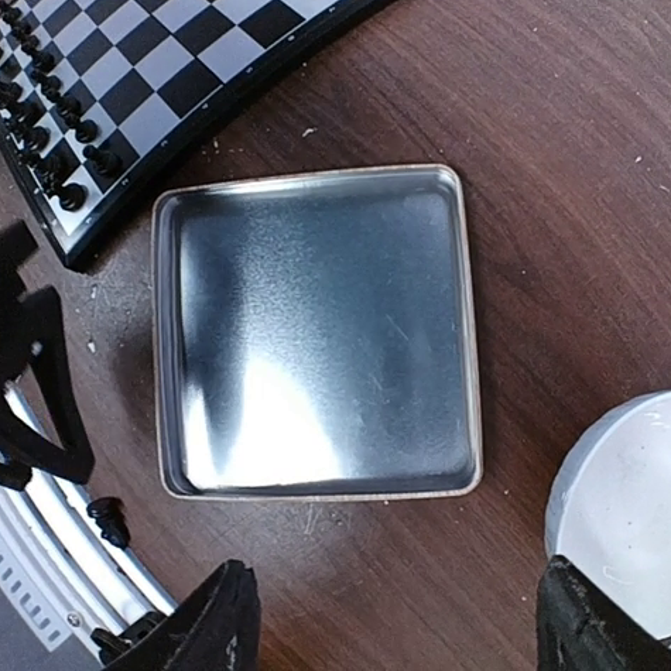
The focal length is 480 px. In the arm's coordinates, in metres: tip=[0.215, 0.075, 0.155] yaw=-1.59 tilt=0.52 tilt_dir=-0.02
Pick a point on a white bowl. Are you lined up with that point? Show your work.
White bowl: at (660, 497)
Spot straight below the gripper: (394, 465)
Error right in the picture ≈ 0.137 m
Error up in the picture ≈ -0.024 m
Picture right, in the arm's axes = (cos(yaw), sin(yaw)) = (cos(-1.59), sin(-1.59)) = (-0.019, -1.000)
Picture up, in the arm's axes = (-sin(yaw), cos(yaw)) = (1.000, -0.019)
Move = error right × picture right + error up × picture up = 0.137 × (-0.019, -1.000) + (-0.024) × (1.000, -0.019) = (-0.027, -0.137) m
New position = tip + move = (0.215, 0.075) + (-0.027, -0.137) = (0.188, -0.062) m
Distance to move = √((-0.027)² + (-0.137)²) = 0.140 m
Lined up (within 0.02 m)? 0.140 ≥ 0.02, so no
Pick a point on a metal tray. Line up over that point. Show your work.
Metal tray: at (315, 346)
Spot straight below the gripper: (394, 465)
Error right in the picture ≈ -0.039 m
Error up in the picture ≈ 0.061 m
Picture right, in the arm's axes = (cos(yaw), sin(yaw)) = (cos(-1.59), sin(-1.59)) = (-0.019, -1.000)
Picture up, in the arm's axes = (-sin(yaw), cos(yaw)) = (1.000, -0.019)
Move = error right × picture right + error up × picture up = -0.039 × (-0.019, -1.000) + 0.061 × (1.000, -0.019) = (0.062, 0.038) m
New position = tip + move = (0.215, 0.075) + (0.062, 0.038) = (0.277, 0.113) m
Distance to move = √(0.062² + 0.038²) = 0.073 m
Already lined up (within 0.02 m)? 0.073 ≥ 0.02, so no
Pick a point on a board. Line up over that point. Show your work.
Board: at (158, 67)
Spot straight below the gripper: (394, 465)
Error right in the picture ≈ -0.141 m
Error up in the picture ≈ 0.234 m
Picture right, in the arm's axes = (cos(yaw), sin(yaw)) = (cos(-1.59), sin(-1.59)) = (-0.019, -1.000)
Picture up, in the arm's axes = (-sin(yaw), cos(yaw)) = (1.000, -0.019)
Move = error right × picture right + error up × picture up = -0.141 × (-0.019, -1.000) + 0.234 × (1.000, -0.019) = (0.237, 0.137) m
New position = tip + move = (0.215, 0.075) + (0.237, 0.137) = (0.452, 0.212) m
Distance to move = √(0.237² + 0.137²) = 0.274 m
Already lined up (within 0.02 m)? 0.274 ≥ 0.02, so no
